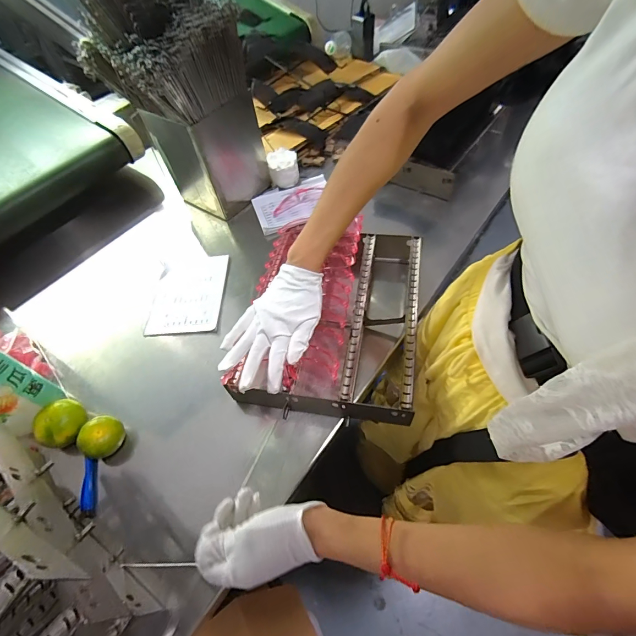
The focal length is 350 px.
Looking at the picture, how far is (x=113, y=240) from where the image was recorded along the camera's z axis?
29.59 inches

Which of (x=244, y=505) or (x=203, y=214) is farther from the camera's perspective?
(x=203, y=214)

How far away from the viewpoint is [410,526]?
0.31 metres

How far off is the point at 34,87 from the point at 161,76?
0.62m

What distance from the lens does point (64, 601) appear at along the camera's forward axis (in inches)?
9.90

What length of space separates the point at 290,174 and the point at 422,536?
0.71 metres

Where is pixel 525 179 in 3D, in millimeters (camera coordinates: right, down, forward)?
(134, -90, 224)

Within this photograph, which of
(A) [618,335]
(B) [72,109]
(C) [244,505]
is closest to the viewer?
(A) [618,335]

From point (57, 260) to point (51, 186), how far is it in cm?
16.6

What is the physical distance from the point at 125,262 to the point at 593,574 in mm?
855

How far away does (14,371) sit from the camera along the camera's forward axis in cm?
44.5

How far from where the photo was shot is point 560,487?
0.30 metres

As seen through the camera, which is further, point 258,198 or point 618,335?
point 258,198

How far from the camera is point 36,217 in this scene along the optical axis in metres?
0.73

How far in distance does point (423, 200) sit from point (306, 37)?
714mm

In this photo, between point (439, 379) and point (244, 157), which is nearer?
point (439, 379)

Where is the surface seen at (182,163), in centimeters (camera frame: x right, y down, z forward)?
(-28.3, -32.3, 72.6)

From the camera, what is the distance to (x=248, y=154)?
0.74m

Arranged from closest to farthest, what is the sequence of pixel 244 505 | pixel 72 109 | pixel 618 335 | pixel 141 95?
pixel 618 335 < pixel 244 505 < pixel 141 95 < pixel 72 109

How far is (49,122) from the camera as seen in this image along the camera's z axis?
80.1 centimetres

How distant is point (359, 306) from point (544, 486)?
0.30m

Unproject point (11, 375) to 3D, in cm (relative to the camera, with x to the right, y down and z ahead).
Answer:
(-39.1, 7.3, 44.2)

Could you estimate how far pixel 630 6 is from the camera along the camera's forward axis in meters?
0.17
